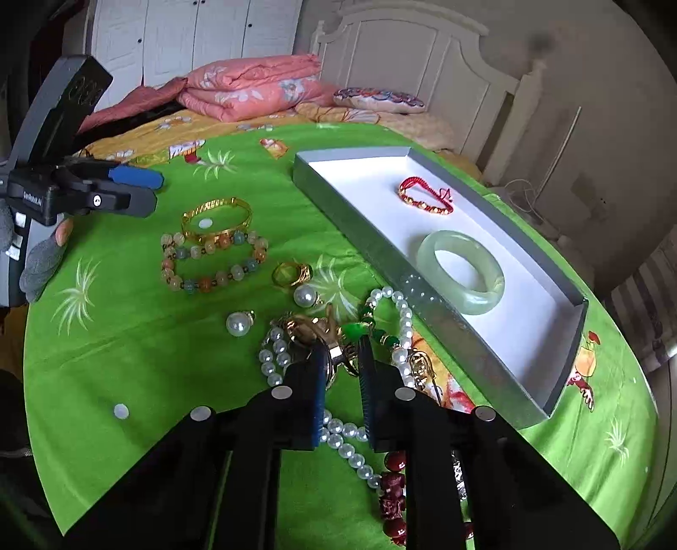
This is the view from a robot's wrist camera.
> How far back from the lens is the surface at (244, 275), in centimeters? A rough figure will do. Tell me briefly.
Somewhere near 17cm.
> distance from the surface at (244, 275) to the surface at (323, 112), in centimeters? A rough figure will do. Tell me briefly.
Estimated: 98cm.
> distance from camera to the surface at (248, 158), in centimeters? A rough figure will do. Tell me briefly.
Roughly 27cm from the viewpoint.
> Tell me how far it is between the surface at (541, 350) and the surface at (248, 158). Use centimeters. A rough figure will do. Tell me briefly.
Around 36cm.
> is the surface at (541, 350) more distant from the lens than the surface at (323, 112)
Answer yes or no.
no
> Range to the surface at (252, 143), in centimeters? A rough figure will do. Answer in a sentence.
I'd estimate 31cm.
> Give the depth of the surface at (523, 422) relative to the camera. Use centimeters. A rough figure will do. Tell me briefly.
11cm or so.
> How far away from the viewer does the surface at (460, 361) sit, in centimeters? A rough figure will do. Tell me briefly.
15cm, roughly.
